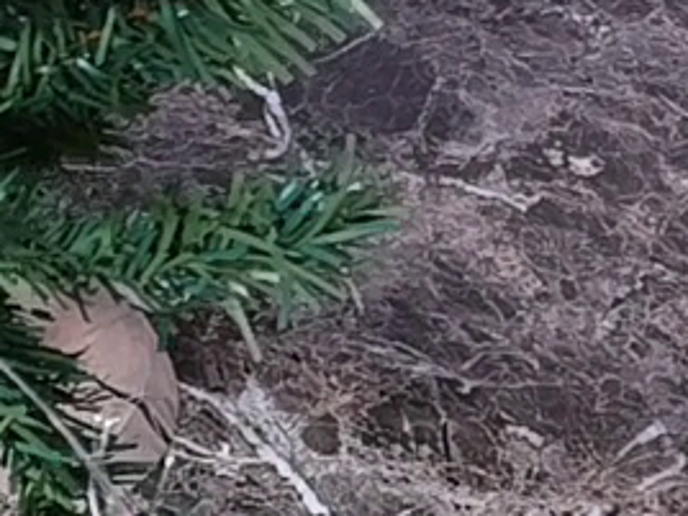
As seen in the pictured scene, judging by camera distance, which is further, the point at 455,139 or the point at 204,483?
the point at 455,139

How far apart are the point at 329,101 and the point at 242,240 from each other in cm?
27.2

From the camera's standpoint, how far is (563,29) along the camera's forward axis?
0.44 metres

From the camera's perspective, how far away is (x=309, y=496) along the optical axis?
334 mm

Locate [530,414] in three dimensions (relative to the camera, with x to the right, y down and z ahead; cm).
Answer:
(7.5, 6.2, 34.6)

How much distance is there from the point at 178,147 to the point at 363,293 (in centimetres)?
11.9

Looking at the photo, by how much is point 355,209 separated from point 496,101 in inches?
10.45

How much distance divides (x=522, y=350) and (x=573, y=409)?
0.107 ft

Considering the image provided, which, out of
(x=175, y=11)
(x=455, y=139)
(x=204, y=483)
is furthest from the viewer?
(x=455, y=139)

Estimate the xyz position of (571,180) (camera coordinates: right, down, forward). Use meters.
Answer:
(0.105, -0.034, 0.396)

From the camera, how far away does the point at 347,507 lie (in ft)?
1.09

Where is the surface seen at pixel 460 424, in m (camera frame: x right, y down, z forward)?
(0.047, 0.066, 0.345)

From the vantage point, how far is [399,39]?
0.44m

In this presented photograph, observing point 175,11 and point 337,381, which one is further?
point 337,381

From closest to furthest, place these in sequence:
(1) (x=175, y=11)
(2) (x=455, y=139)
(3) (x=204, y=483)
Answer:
1. (1) (x=175, y=11)
2. (3) (x=204, y=483)
3. (2) (x=455, y=139)

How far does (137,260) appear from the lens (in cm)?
16.2

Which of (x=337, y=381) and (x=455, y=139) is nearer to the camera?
(x=337, y=381)

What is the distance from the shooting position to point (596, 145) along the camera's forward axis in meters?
0.41

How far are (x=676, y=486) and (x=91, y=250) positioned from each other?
0.865 ft

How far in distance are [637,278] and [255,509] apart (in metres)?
0.19

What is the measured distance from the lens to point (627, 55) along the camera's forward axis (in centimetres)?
43.0

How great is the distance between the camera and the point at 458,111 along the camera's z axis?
16.45 inches

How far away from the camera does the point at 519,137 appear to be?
0.41 meters
